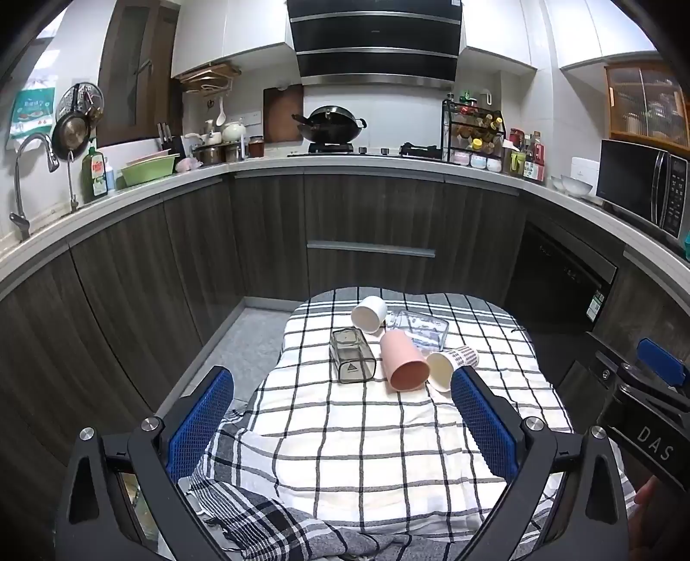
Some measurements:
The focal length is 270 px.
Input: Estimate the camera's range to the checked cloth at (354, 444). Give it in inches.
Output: 13.7 in
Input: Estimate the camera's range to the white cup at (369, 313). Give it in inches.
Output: 22.0 in
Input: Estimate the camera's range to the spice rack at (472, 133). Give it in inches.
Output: 46.6 in
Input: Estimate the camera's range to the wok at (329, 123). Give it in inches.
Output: 41.6 in
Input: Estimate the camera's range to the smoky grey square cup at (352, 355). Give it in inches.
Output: 19.4 in
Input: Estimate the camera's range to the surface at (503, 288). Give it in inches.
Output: 45.4 in
